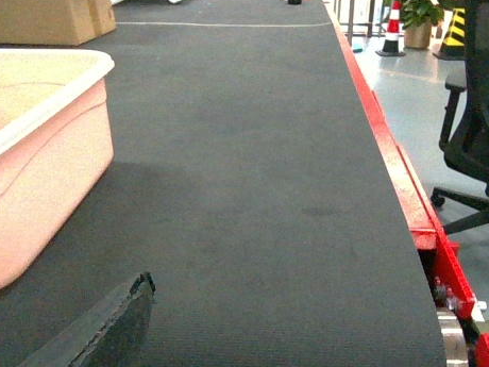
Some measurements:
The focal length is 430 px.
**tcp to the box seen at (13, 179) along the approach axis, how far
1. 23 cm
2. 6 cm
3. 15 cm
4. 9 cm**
1

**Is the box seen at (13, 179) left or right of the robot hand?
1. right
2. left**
2

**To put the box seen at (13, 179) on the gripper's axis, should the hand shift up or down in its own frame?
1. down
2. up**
1

